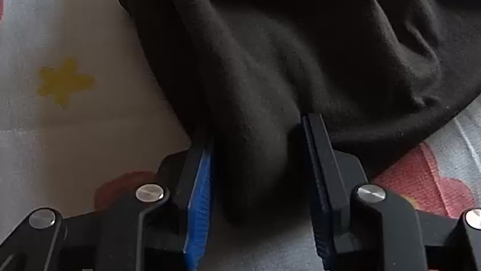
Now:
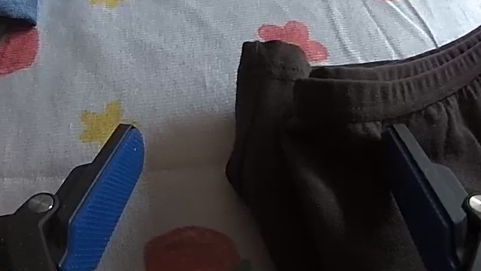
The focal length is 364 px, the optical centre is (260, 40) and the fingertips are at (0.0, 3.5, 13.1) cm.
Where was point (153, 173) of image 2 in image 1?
[105, 121]
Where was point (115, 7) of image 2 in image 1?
out of view
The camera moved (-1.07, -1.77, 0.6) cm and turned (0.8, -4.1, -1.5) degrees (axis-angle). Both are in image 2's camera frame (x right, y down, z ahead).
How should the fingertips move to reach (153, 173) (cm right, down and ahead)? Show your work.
Same point in image 1: (105, 121)
Lens distortion: large, but it mostly cancels out here
Without the rotation = (105, 121) rotated by (-0.8, 4.1, 1.5) degrees = (132, 120)
Shift in y = 120 - 173 = -53 px
Pixels from centre = 120 - 40 = 80 px
Depth = (focal length · move down - pixels from centre · move ahead) / shift = (364 · (-1.77) - 80 · 0.6) / (-53) = (-644.28 - 48) / (-53) = -692.28 / (-53) = 13.1 cm
Right of the camera ≈ -4.2 cm
Down from the camera ≈ 5.2 cm
From the fingertips = (right, down, depth) - fingertips = (-4.2, 5.2, 13.1) - (0.0, 3.5, 13.1) = (-4.2, 1.7, 0.0) cm
Would the fingertips close on that exact spot? maybe
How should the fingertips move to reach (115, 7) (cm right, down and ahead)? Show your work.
Same point in image 1: out of view, so can't triangulate
Depth ≈ 17.4 cm
Right of the camera ≈ -7.4 cm
Down from the camera ≈ -1.6 cm
From the fingertips = (right, down, depth) - fingertips = (-7.4, -1.6, 17.4) - (0.0, 3.5, 13.1) = (-7.4, -5.1, 4.3) cm
Would the fingertips close on that exact spot? no
